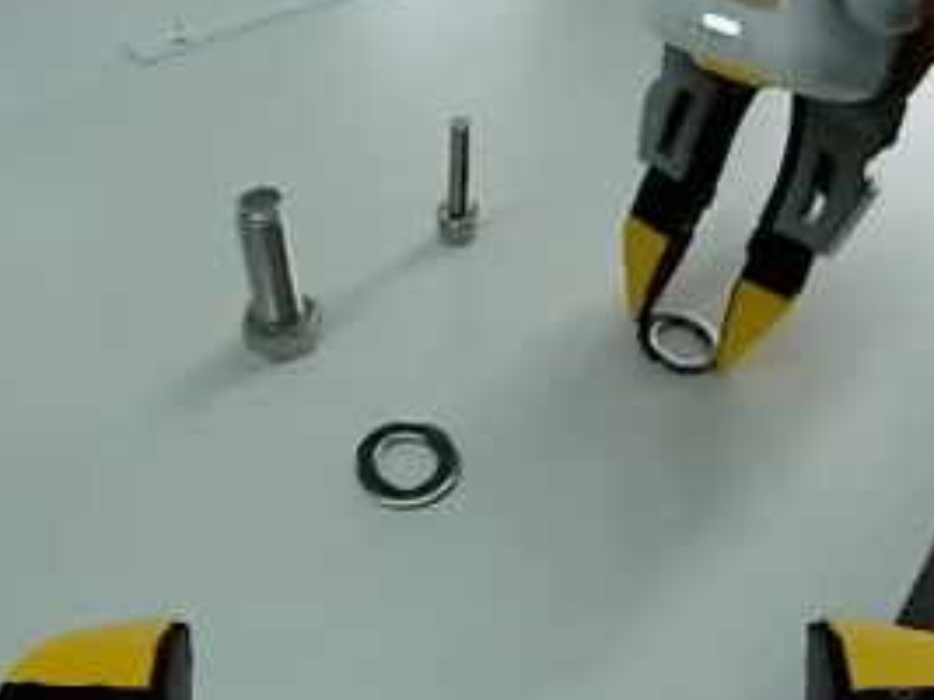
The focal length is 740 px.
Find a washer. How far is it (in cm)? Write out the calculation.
Position in the image: (386, 435)
Edges: (358, 465), (460, 465)
Size in pixels = 460 − 358 = 102 px
Physical size ≈ 3.5 cm
Distance from the camera = focal length × physical size / size in pixels = 740 × 3.5 / 102 = 25.4 cm
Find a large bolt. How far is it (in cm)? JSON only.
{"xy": [285, 320], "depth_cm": 27.8}
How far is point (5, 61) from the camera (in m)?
0.511
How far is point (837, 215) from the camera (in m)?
0.230
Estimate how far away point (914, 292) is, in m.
0.335
